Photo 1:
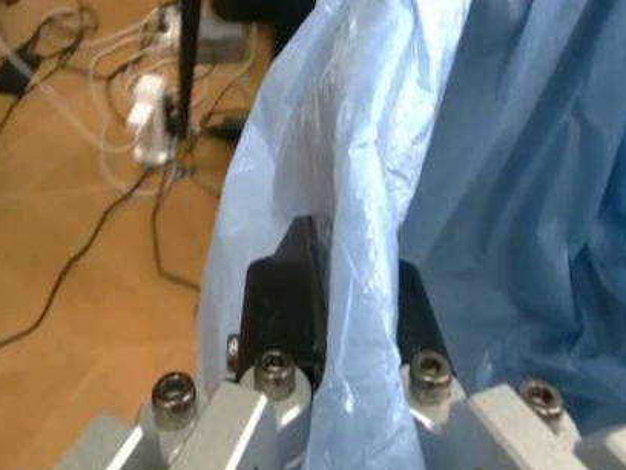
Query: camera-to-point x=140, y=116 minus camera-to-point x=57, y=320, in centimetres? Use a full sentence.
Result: In this image, point x=140, y=116 is behind point x=57, y=320 by roughly 21.0 cm.
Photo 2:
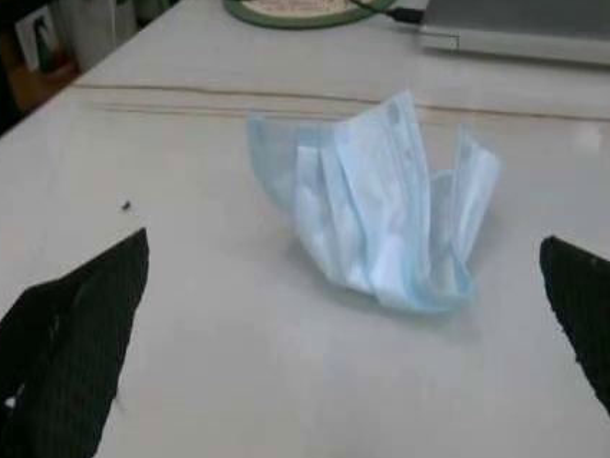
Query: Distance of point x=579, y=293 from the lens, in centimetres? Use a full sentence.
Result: The depth at point x=579, y=293 is 10.6 cm.
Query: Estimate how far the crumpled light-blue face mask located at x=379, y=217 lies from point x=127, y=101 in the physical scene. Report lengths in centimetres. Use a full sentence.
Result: The distance separating point x=127, y=101 and the crumpled light-blue face mask located at x=379, y=217 is roughly 25.7 cm.
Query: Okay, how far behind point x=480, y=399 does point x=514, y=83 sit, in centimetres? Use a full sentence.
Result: From the viewpoint, point x=514, y=83 is farther than point x=480, y=399 by approximately 17.2 cm.
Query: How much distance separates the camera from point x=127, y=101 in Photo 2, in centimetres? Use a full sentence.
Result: Point x=127, y=101 in Photo 2 lies at roughly 38.7 cm from the camera.
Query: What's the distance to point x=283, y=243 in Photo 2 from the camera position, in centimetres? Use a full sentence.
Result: Point x=283, y=243 in Photo 2 is at a depth of 25.6 cm.
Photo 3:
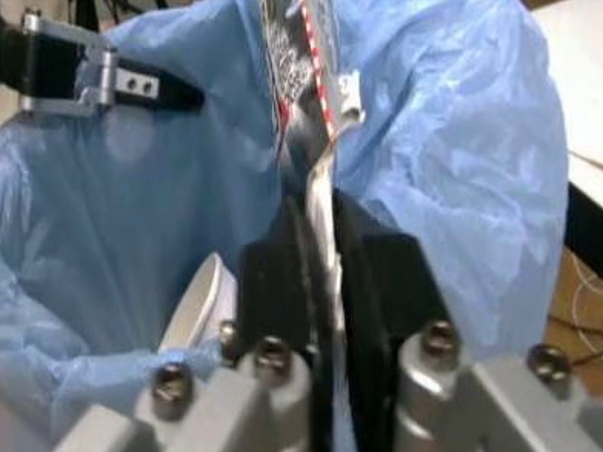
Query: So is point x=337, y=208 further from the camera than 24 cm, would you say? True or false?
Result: False
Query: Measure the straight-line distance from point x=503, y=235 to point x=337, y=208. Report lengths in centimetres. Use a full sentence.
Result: The direct distance between point x=503, y=235 and point x=337, y=208 works out to 9.5 cm.
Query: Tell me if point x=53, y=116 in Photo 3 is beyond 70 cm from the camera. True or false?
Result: False
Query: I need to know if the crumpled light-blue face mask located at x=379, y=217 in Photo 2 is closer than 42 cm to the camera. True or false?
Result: True
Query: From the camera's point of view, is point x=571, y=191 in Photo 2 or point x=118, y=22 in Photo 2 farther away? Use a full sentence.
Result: Of the two, point x=118, y=22 in Photo 2 and point x=571, y=191 in Photo 2, the farther is point x=118, y=22 in Photo 2.
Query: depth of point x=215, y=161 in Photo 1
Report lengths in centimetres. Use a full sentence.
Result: Point x=215, y=161 in Photo 1 lies at roughly 132.9 cm from the camera.
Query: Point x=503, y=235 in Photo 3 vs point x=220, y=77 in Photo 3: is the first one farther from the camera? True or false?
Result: False
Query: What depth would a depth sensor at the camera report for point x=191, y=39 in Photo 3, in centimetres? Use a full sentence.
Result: The distance from the camera to point x=191, y=39 in Photo 3 is 32.9 cm.
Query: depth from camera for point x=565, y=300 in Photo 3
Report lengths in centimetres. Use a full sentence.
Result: The distance from the camera to point x=565, y=300 in Photo 3 is 131.0 cm.
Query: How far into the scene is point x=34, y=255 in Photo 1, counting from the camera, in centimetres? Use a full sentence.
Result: The camera sees point x=34, y=255 in Photo 1 at a depth of 106.2 cm.
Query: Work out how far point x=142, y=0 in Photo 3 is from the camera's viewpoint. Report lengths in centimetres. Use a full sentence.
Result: The distance from the camera to point x=142, y=0 in Photo 3 comes out to 251.4 cm.
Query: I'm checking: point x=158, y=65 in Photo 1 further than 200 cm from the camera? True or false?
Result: False
